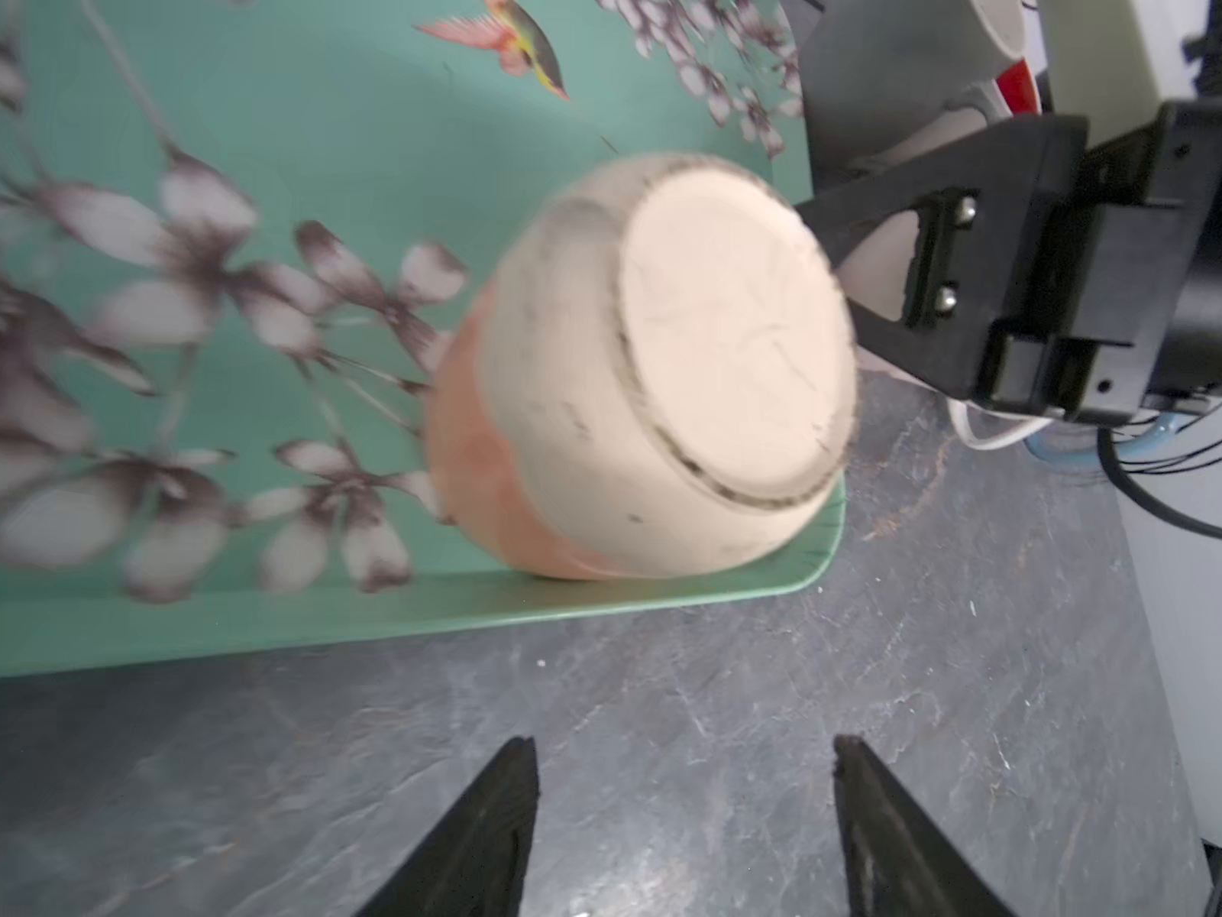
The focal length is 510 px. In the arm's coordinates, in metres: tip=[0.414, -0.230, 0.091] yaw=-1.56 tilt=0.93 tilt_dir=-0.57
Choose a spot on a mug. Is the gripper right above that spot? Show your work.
Mug: pixel (643, 396)
Going straight down, the gripper lands at: (529, 698)
Error right in the picture ~ -0.021 m (as if seen from straight overhead; perspective puts the point's pixel right of the landing spot)
Error up in the picture ~ 0.056 m
Picture right, in the arm's axes = (cos(yaw), sin(yaw)) = (cos(-1.56), sin(-1.56)) = (0.011, -1.000)
Picture up, in the arm's axes = (-sin(yaw), cos(yaw)) = (1.000, 0.011)
Move = error right * picture right + error up * picture up = -0.021 * (0.011, -1.000) + 0.056 * (1.000, 0.011) = (0.056, 0.022) m
New position = tip + move = (0.414, -0.230) + (0.056, 0.022) = (0.470, -0.208) m
Length of the move = sqrt(0.056**2 + 0.022**2) = 0.060 m
Lined up (within 0.02 m)? 0.060 >= 0.02, so no
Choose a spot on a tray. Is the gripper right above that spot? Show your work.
Tray: pixel (205, 150)
Going straight down, the gripper lands at: (529, 698)
Error right in the picture ~ -0.099 m
Error up in the picture ~ 0.131 m
Picture right, in the arm's axes = (cos(yaw), sin(yaw)) = (cos(-1.56), sin(-1.56)) = (0.011, -1.000)
Picture up, in the arm's axes = (-sin(yaw), cos(yaw)) = (1.000, 0.011)
Move = error right * picture right + error up * picture up = -0.099 * (0.011, -1.000) + 0.131 * (1.000, 0.011) = (0.130, 0.100) m
New position = tip + move = (0.414, -0.230) + (0.130, 0.100) = (0.544, -0.130) m
Length of the move = sqrt(0.130**2 + 0.100**2) = 0.164 m
Lined up (within 0.02 m)? 0.164 >= 0.02, so no
